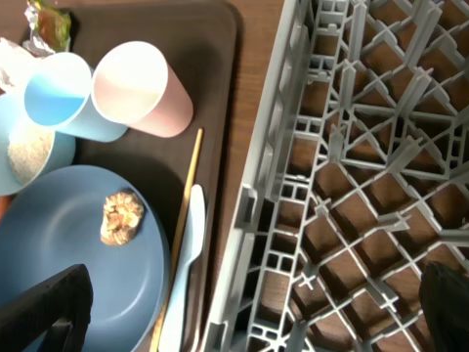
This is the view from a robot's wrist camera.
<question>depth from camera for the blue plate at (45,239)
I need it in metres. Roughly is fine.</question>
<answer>about 0.35 m</answer>
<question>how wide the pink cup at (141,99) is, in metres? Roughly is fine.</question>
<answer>about 0.09 m</answer>
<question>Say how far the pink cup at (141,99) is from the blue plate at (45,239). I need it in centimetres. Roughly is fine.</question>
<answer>about 19 cm</answer>
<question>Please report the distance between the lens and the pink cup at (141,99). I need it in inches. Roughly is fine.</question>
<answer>about 13 in</answer>
